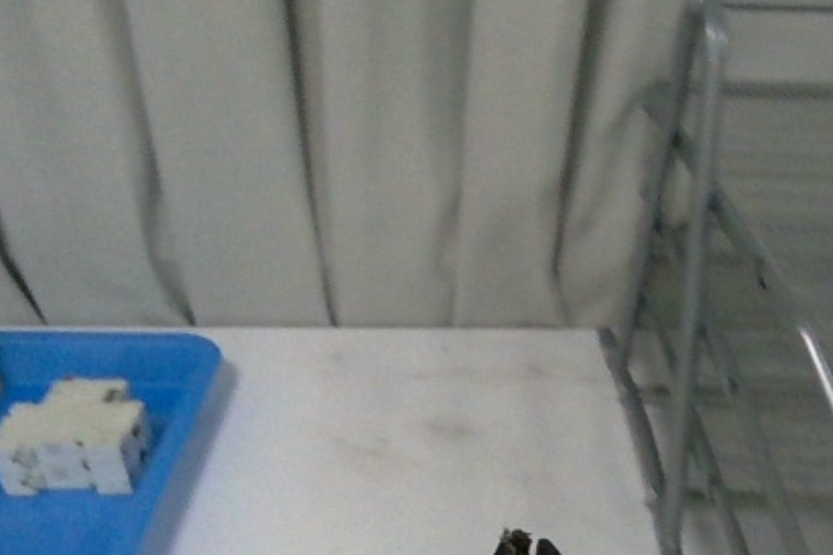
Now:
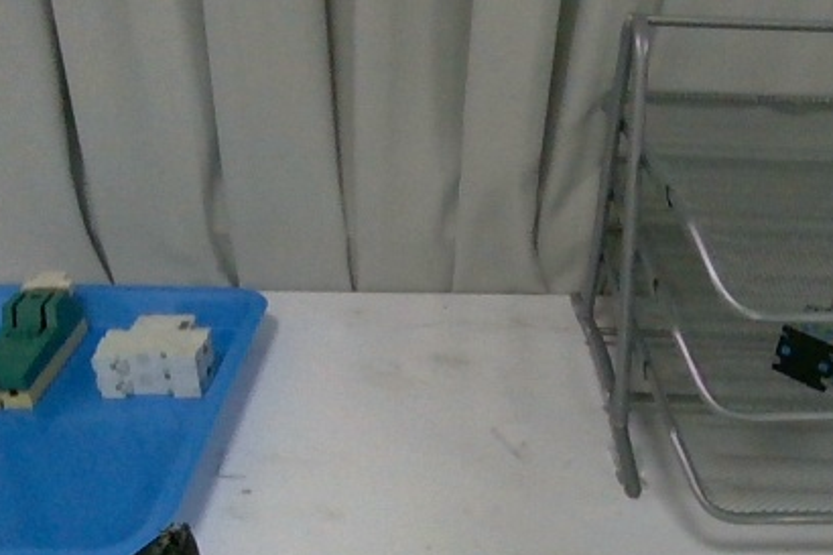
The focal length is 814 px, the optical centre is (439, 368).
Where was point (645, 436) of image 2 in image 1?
[701, 551]
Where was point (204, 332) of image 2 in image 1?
[135, 407]
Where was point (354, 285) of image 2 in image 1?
[333, 319]
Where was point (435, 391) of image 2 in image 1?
[431, 477]
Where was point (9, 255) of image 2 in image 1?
out of view
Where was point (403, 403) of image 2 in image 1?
[389, 498]
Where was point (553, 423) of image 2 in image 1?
[582, 528]
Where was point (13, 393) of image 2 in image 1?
out of view
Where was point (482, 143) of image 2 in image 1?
[489, 152]
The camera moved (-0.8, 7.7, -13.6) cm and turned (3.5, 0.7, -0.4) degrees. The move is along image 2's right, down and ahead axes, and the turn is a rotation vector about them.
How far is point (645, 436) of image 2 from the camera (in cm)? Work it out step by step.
Same point in image 1: (701, 551)
Lens distortion: small
With the camera's turn undone = (701, 551) rotated by (-3.5, -0.7, 0.4) degrees = (693, 605)
Shift in y = 605 − 436 = 169 px
Pixels from centre = 605 − 368 = 237 px
Depth = (focal length × move down − pixels from centre × move ahead) / shift = (814 × 7.7 − 237 × (-13.6)) / 169 = (6267.8 − (-3223.2)) / 169 = 9491 / 169 = 56.2 cm
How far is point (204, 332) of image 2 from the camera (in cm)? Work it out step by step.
Same point in image 1: (135, 407)
Lens distortion: small
With the camera's turn undone = (135, 407) rotated by (-3.5, -0.7, 0.4) degrees = (122, 455)
Shift in y = 455 − 332 = 123 px
Pixels from centre = 455 − 368 = 87 px
Depth = (focal length × move down − pixels from centre × move ahead) / shift = (814 × 7.7 − 87 × (-13.6)) / 123 = (6267.8 − (-1183.2)) / 123 = 7451 / 123 = 60.6 cm
